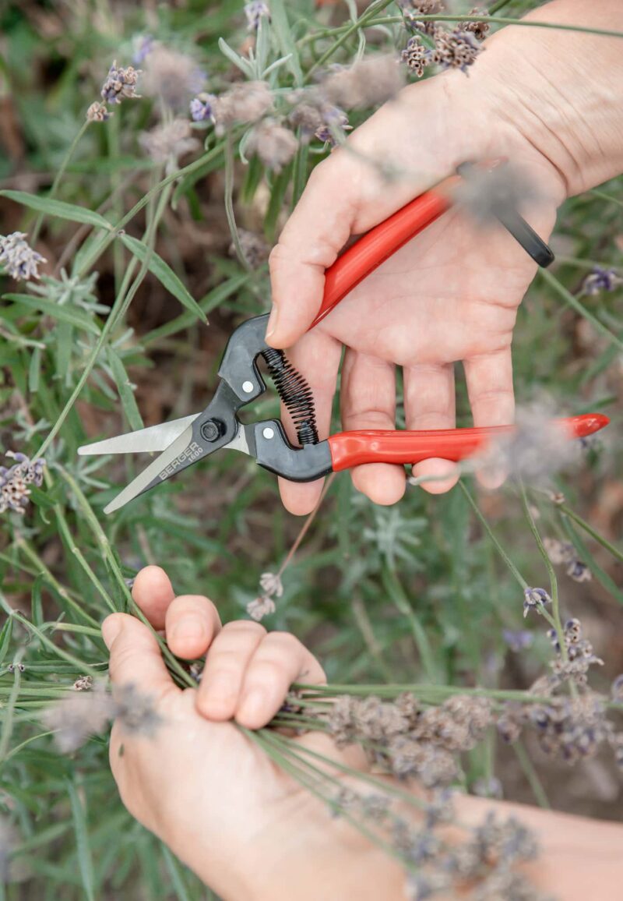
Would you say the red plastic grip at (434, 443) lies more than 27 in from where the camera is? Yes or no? no
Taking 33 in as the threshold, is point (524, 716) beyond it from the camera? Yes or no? no
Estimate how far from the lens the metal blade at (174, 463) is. 16.2 in
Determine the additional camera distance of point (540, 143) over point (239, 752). 3.4 in
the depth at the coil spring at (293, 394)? 16.9 in
